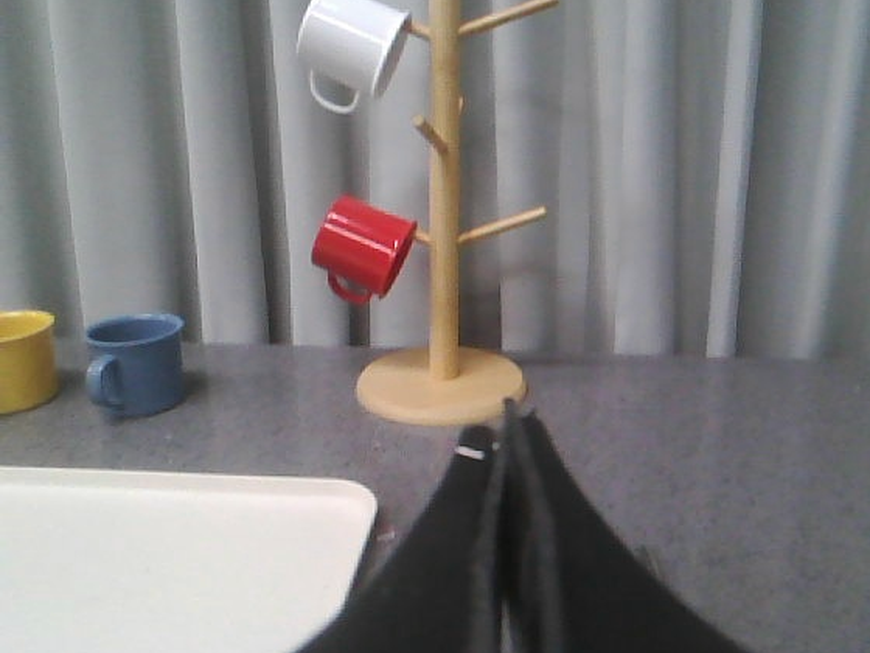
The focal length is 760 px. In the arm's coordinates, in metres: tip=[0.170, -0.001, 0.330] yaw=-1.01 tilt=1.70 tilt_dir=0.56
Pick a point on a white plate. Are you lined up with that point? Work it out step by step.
White plate: pixel (177, 568)
Going straight down, the gripper lands: below the picture
Offset right in the picture ≈ -0.196 m
Offset up in the picture ≈ 0.282 m
Picture right, in the arm's axes = (cos(yaw), sin(yaw)) = (cos(-1.01), sin(-1.01)) = (0.532, -0.847)
Picture up, in the arm's axes = (-sin(yaw), cos(yaw)) = (0.847, 0.532)
Move = offset right × picture right + offset up × picture up = -0.196 × (0.532, -0.847) + 0.282 × (0.847, 0.532) = (0.135, 0.316) m
New position = tip + move = (0.170, -0.001) + (0.135, 0.316) = (0.305, 0.315) m
Length of the move = √(0.135² + 0.316²) = 0.344 m
Lined up (within 0.02 m)? 0.344 ≥ 0.02, so no
